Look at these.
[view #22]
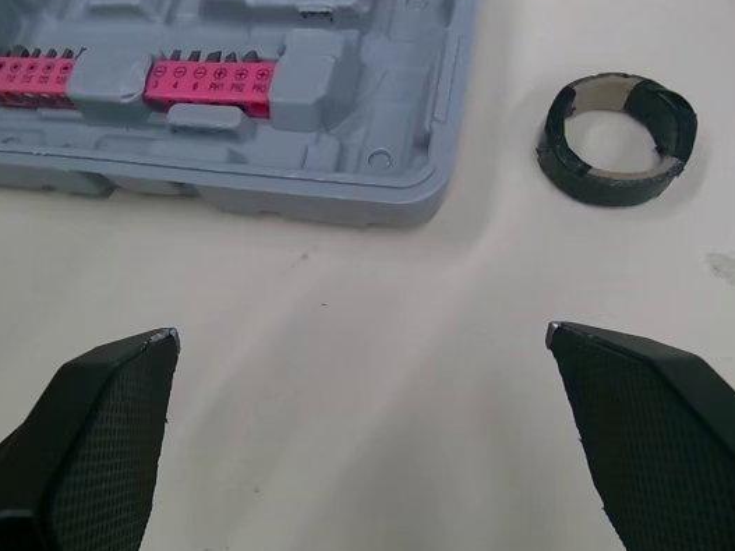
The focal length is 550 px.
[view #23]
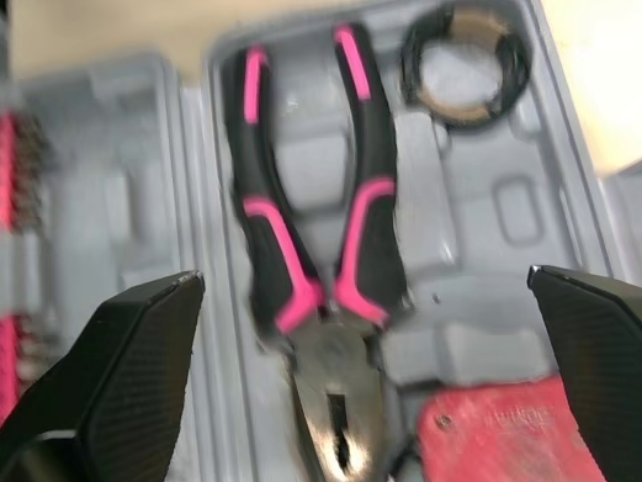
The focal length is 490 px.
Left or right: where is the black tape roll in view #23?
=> right
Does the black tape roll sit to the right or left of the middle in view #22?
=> right
